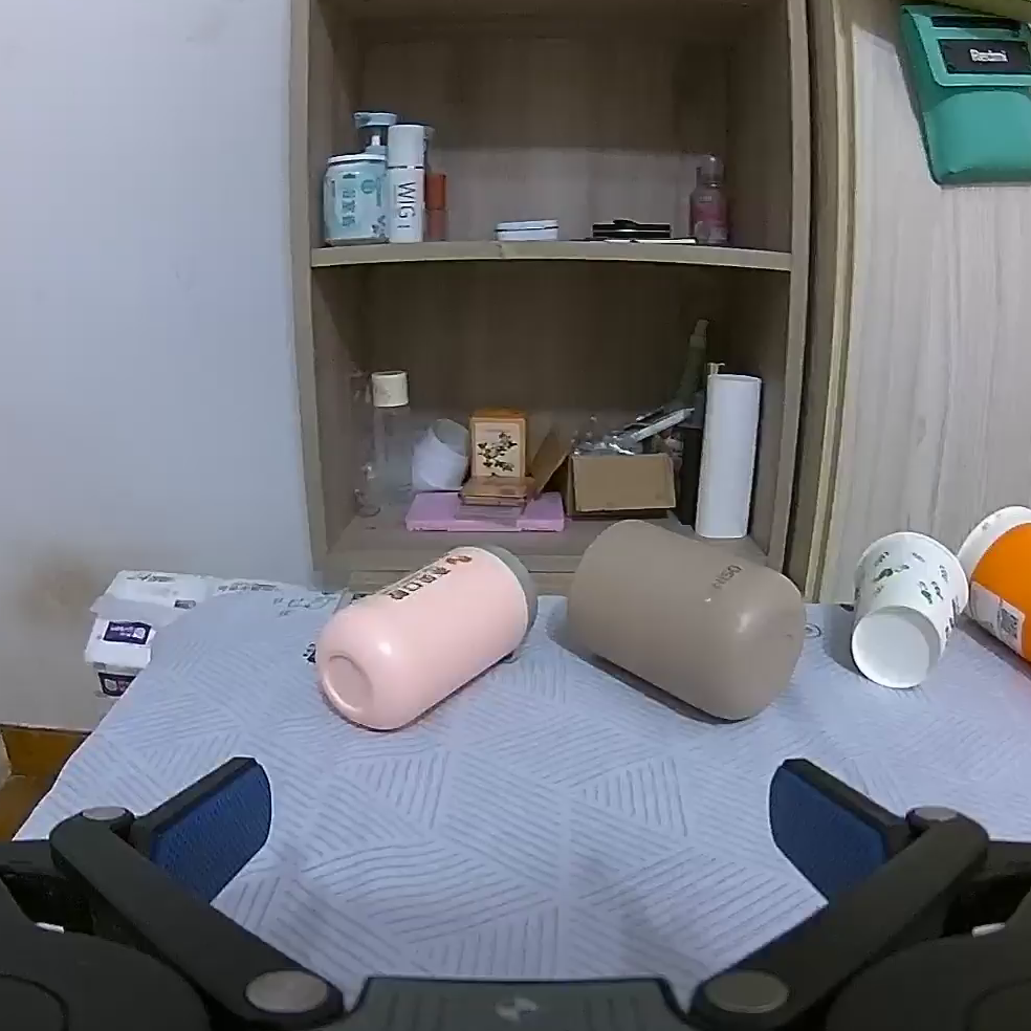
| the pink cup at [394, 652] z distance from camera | 33.7 centimetres. |
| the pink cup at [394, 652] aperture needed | 5.9 centimetres. |
